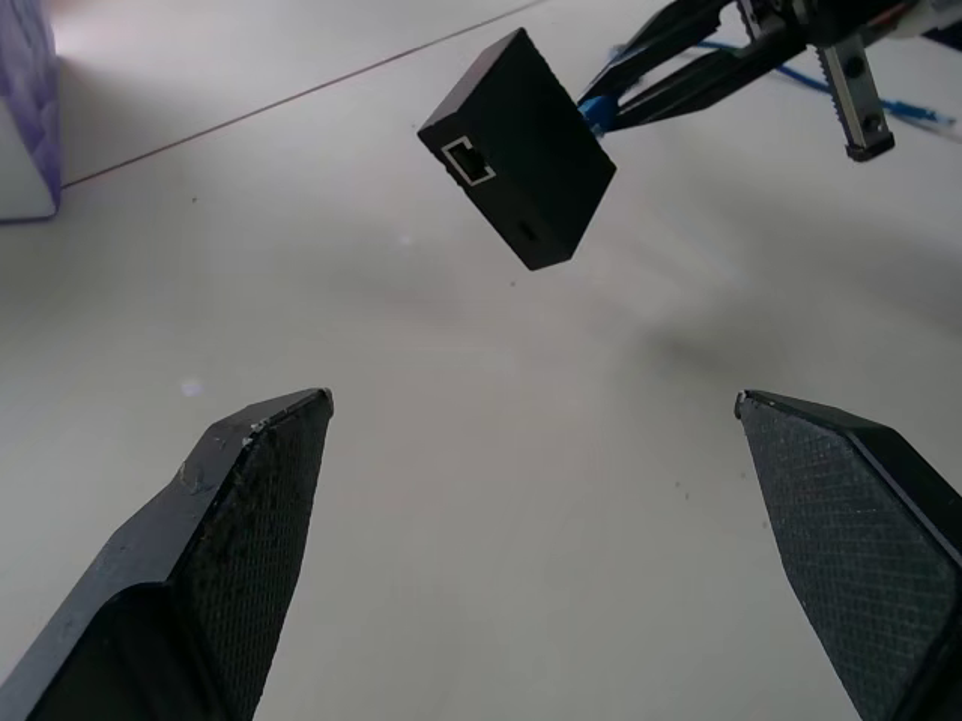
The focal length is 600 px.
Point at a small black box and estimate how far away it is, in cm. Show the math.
Location: (508, 134)
Edge pixels: (464, 75), (587, 223)
Apparent span = √((587 − 464)² + (223 − 75)²) = 192 px
Real span ≈ 5.2 cm
Depth = focal length × real span ÷ apparent span = 600 × 5.2 ÷ 192 = 16.2 cm
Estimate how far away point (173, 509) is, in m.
0.063
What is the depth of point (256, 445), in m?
0.070
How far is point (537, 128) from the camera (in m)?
0.161
